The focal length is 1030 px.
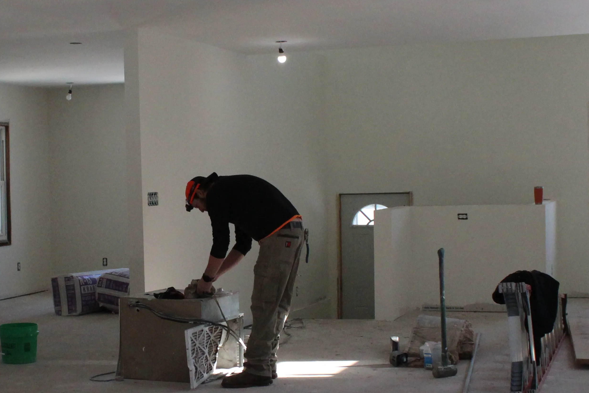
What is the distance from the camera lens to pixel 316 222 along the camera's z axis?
13.4 metres

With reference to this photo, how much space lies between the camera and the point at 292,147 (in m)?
12.4

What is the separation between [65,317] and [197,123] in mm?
2797

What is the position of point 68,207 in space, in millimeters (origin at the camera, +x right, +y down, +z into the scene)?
(-3080, 151, 13747)

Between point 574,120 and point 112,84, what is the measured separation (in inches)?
228

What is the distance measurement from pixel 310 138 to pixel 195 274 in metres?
4.01

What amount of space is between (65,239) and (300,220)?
24.1 feet

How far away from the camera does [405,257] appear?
1087 centimetres

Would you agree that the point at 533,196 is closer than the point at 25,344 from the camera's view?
No

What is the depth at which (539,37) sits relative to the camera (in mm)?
12208

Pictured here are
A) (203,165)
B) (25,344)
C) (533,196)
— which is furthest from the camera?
(533,196)

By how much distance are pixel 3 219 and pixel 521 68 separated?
6699mm

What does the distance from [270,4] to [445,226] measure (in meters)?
4.35

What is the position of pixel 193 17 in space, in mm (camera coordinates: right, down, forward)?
(-805, -1415, 8128)

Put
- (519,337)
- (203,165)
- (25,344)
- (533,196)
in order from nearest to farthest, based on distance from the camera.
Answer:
(519,337) → (25,344) → (203,165) → (533,196)

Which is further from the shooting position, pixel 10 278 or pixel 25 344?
pixel 10 278

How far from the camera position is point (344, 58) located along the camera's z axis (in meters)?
13.8

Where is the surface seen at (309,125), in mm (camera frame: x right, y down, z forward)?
(172, -888, 13064)

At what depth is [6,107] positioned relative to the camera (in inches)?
506

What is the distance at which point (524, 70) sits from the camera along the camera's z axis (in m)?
12.9

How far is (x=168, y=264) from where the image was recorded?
8.85 m

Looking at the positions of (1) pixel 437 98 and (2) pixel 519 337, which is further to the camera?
(1) pixel 437 98

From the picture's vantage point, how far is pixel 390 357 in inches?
295
